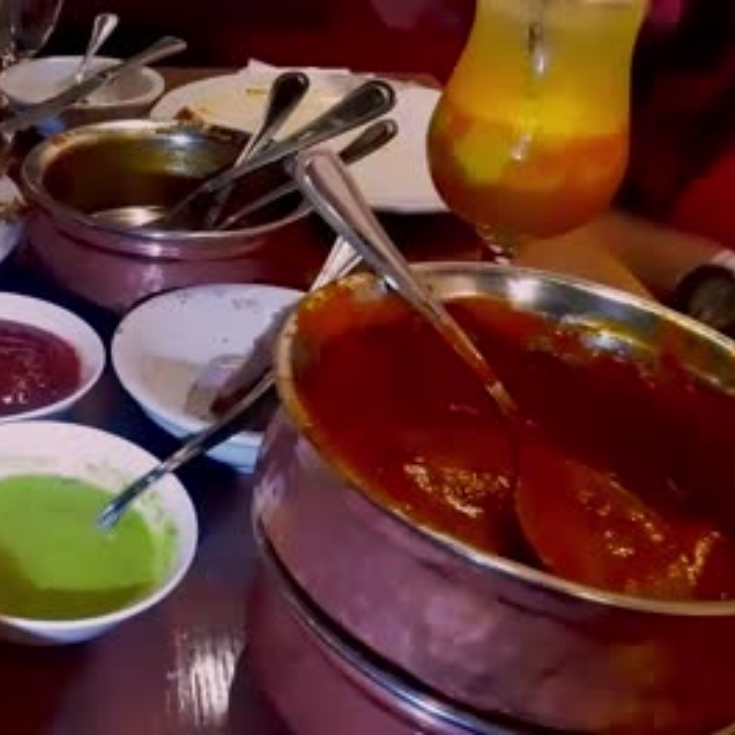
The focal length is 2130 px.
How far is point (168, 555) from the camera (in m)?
0.790
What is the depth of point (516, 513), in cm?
75.8
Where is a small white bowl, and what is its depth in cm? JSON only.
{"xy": [37, 457], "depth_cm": 82.5}
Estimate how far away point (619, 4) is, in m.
0.919
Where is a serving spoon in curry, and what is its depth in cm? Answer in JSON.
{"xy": [388, 260], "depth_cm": 77.7}
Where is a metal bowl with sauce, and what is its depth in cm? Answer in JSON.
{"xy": [140, 182], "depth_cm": 101.8}
